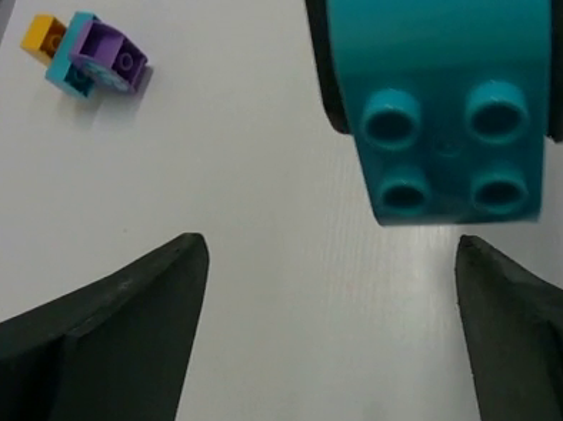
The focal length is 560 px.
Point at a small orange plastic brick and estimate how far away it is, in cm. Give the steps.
Pixel: (42, 37)
Edges: (34, 56), (53, 16)
Apparent size = sqrt((53 - 34)^2 + (56 - 16)^2) = 44 px
Actual size ≈ 3.5 cm
Depth = focal length * actual size / apparent size = 560 * 3.5 / 44 = 44.5 cm
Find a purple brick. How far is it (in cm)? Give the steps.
Pixel: (103, 52)
Edges: (79, 37), (142, 79)
Apparent size = sqrt((142 - 79)^2 + (79 - 37)^2) = 76 px
Actual size ≈ 5.9 cm
Depth = focal length * actual size / apparent size = 560 * 5.9 / 76 = 43.5 cm
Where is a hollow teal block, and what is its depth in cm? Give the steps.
Pixel: (439, 0)
Edges: (335, 69), (548, 56)
Apparent size = sqrt((548 - 335)^2 + (69 - 56)^2) = 213 px
Actual size ≈ 3.2 cm
Depth = focal length * actual size / apparent size = 560 * 3.2 / 213 = 8.4 cm
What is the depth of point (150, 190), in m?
0.436
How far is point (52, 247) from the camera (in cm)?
44.0
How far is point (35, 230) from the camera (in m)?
0.449
